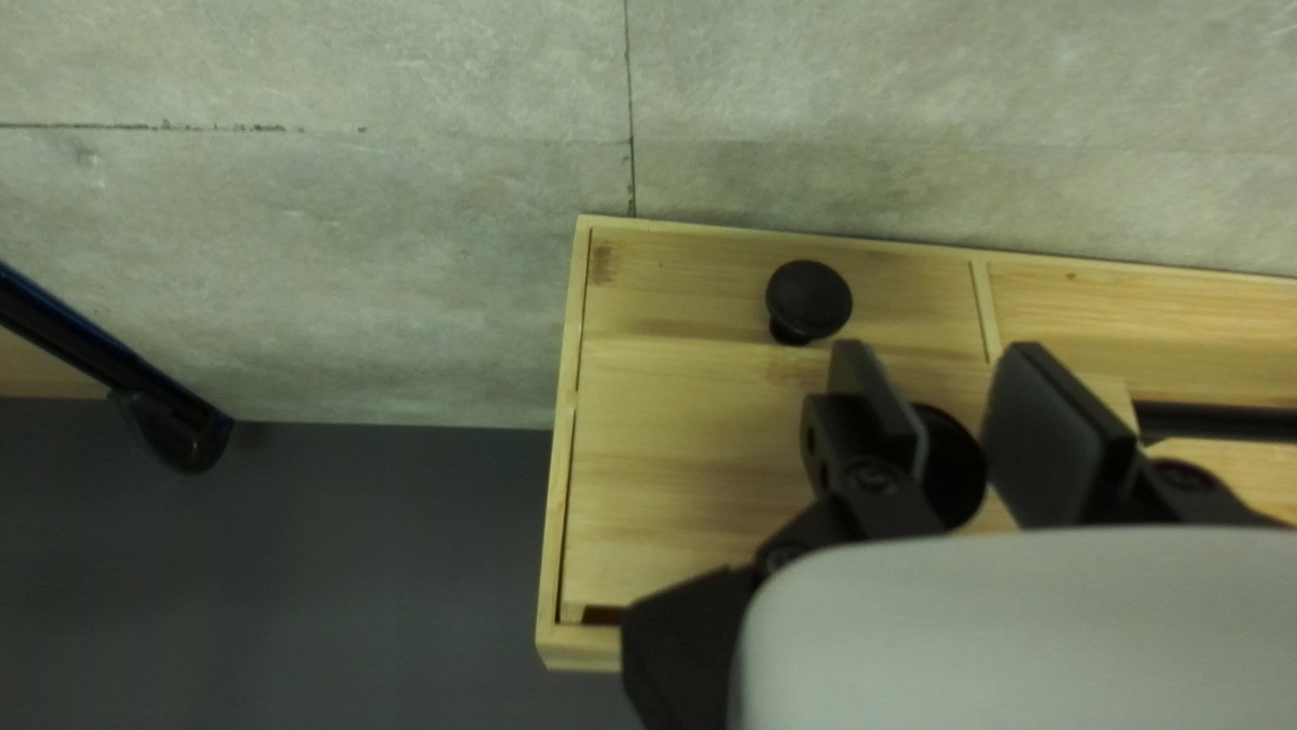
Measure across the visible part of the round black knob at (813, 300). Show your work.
Real span ≈ 2.7 cm
Edge pixels: (767, 307), (850, 295)
Span in the image = √((850 − 767)² + (307 − 295)²) = 84 px
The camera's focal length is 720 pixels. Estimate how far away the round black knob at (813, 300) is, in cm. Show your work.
Depth = focal length × real span / span in the image = 720 × 2.7 / 84 = 23.1 cm
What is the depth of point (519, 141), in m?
0.255
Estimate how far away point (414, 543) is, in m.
0.521
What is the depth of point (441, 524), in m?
0.526
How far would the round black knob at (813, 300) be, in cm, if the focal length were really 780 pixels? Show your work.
Depth = focal length × real span / span in the image = 780 × 2.7 / 84 = 25.1 cm
